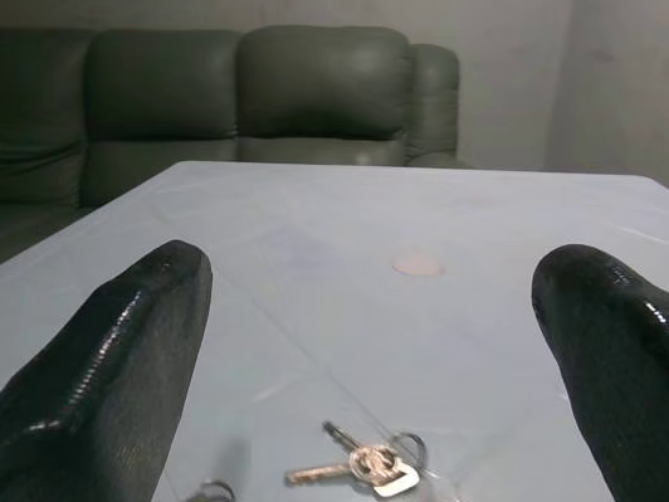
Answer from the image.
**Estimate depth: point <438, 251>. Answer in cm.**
approx. 48.7 cm

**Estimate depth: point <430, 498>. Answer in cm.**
approx. 22.8 cm

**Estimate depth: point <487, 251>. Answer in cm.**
approx. 48.9 cm

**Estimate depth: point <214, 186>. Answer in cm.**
approx. 72.3 cm

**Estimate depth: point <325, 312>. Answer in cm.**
approx. 37.5 cm

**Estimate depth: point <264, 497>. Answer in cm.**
approx. 22.7 cm

